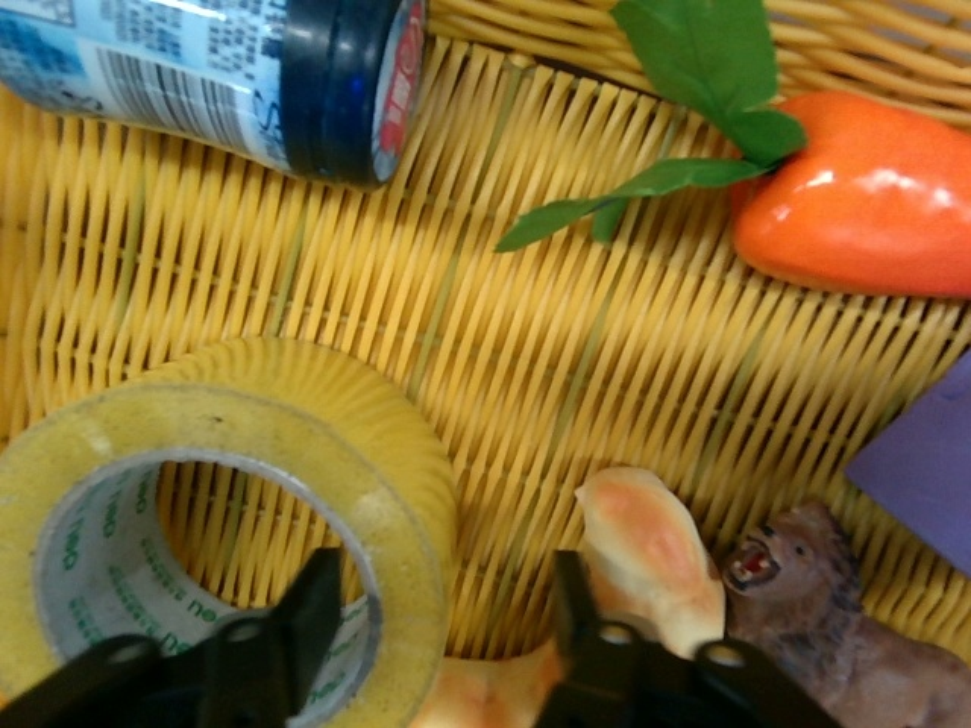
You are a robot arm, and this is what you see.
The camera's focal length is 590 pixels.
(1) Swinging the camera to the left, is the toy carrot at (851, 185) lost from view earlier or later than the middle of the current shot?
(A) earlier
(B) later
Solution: A
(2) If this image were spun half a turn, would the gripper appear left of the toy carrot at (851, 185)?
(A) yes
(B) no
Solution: B
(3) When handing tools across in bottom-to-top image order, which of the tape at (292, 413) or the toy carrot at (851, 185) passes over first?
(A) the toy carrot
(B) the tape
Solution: B
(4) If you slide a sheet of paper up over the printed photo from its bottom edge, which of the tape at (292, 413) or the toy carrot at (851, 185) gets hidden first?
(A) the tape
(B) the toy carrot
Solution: A
